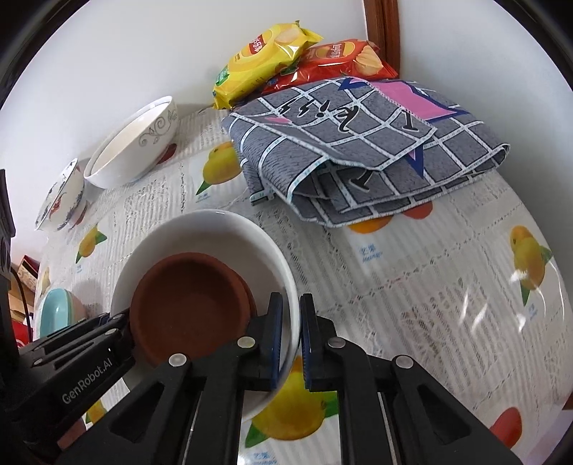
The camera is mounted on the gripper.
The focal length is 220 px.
Has the spot at pixel 350,230 got more than 3 in of space between it and the camera? Yes or no?
Yes

What's the camera's distance to the spot at pixel 360,165?
5 in

Which is the far one, the spot at pixel 472,260 or the spot at pixel 293,55?
The spot at pixel 293,55

Which is the closer of the two, the spot at pixel 413,324 or the spot at pixel 370,249?
The spot at pixel 413,324

